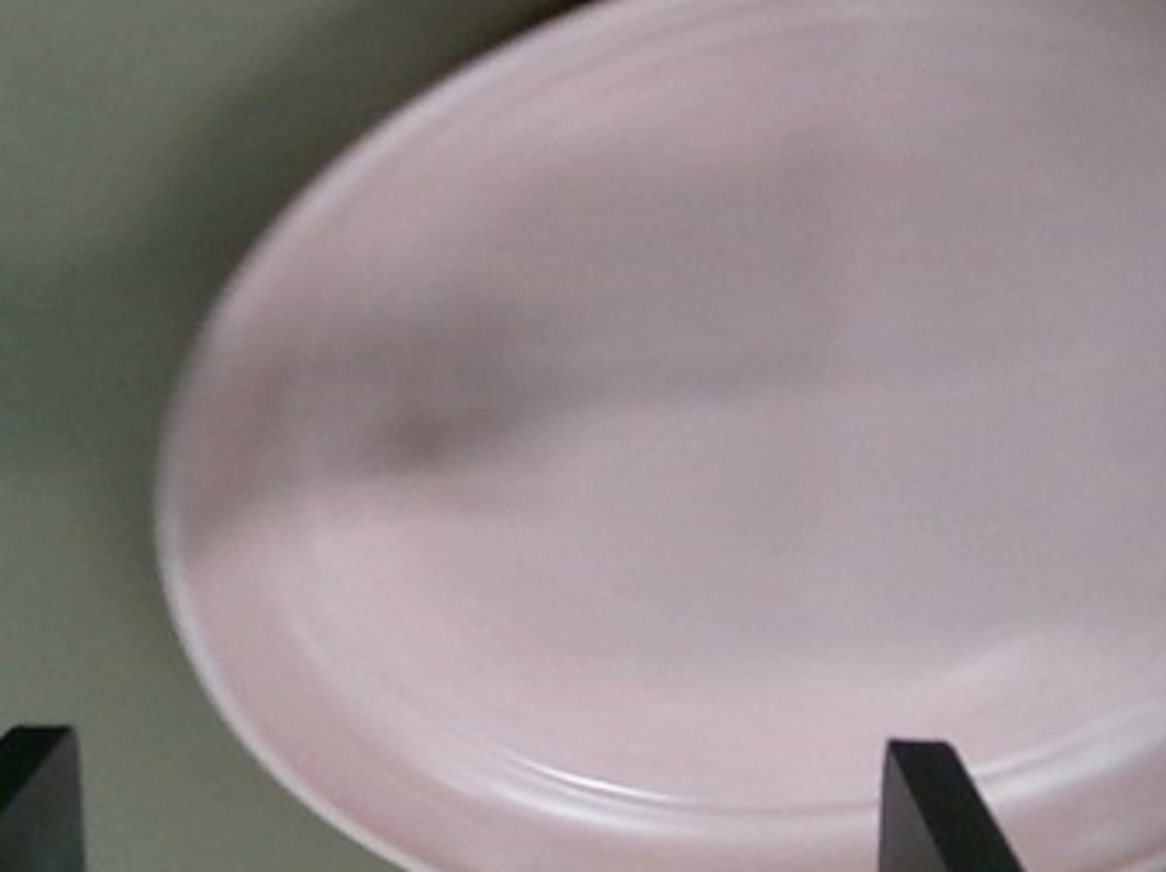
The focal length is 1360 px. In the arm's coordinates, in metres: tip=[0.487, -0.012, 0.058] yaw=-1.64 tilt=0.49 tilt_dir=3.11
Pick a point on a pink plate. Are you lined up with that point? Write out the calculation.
Pink plate: pixel (1034, 351)
Where the gripper would land: (491, 478)
Error right in the image: about 0.083 m
Error up in the image: about 0.022 m
Image right, in the arm's axes = (cos(yaw), sin(yaw)) = (cos(-1.64), sin(-1.64)) = (-0.069, -0.998)
Image up, in the arm's axes = (-sin(yaw), cos(yaw)) = (0.998, -0.069)
Move = error right * image right + error up * image up = 0.083 * (-0.069, -0.998) + 0.022 * (0.998, -0.069) = (0.016, -0.084) m
Goal = tip + move = (0.487, -0.012) + (0.016, -0.084) = (0.503, -0.096) m
Length of the move = sqrt(0.016^2 + (-0.084)^2) = 0.086 m
Lined up (within 0.02 m)? 0.086 >= 0.02, so no
